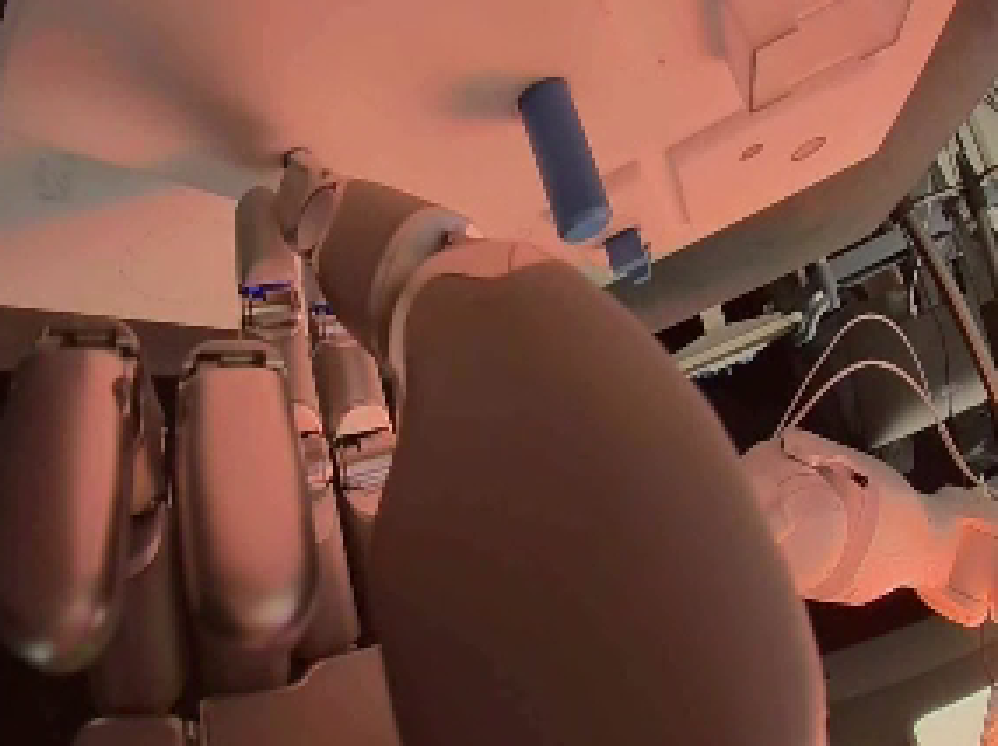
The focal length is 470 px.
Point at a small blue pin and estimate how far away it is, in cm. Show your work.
Location: (565, 162)
Opposite edges: (538, 83), (590, 239)
Span in the image = sqrt((590 - 538)**2 + (239 - 83)**2) = 164 px
Actual span ~ 4.1 cm
Distance from the camera = focal length * actual span / span in the image = 470 * 4.1 / 164 = 11.7 cm
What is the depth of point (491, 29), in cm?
11.5
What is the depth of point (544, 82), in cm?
12.9
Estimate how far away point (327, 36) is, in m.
0.103
